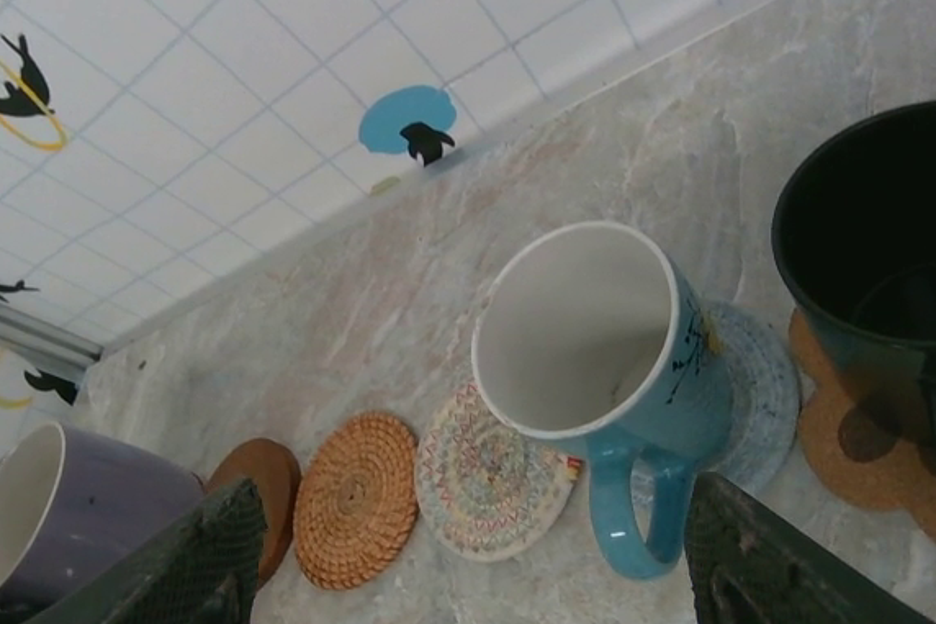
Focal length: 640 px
Suppose an object were set at the exact midpoint of the blue cup @ [586, 349] and the dark cup @ [897, 226]. Would it show up left of the blue cup @ [586, 349] in the image? -> no
For a vector drawn from the purple cup @ [71, 529] to the dark cup @ [897, 226] in image coordinates, does its horizontal component point left or right? -> right
Were the purple cup @ [71, 529] swapped with the blue cup @ [586, 349], would the purple cup @ [71, 529] move toward the right side of the frame? -> yes
